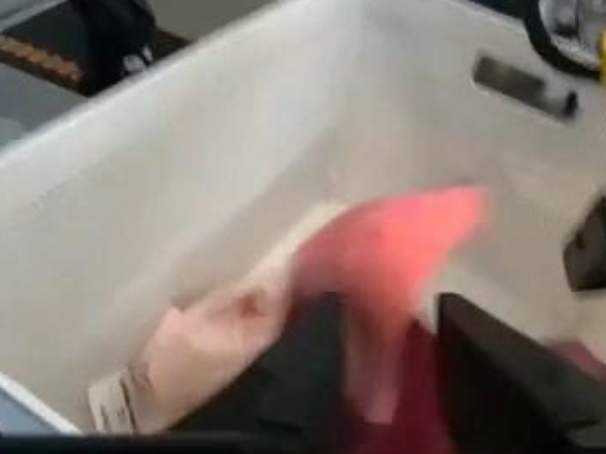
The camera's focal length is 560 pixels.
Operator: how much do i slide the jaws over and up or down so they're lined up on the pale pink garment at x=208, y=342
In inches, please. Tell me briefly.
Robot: Needs 3.4 inches left and 5.0 inches down to point at the pale pink garment at x=208, y=342.
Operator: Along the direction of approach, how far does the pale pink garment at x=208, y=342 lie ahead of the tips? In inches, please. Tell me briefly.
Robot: Roughly 7.7 inches ahead of the tips.
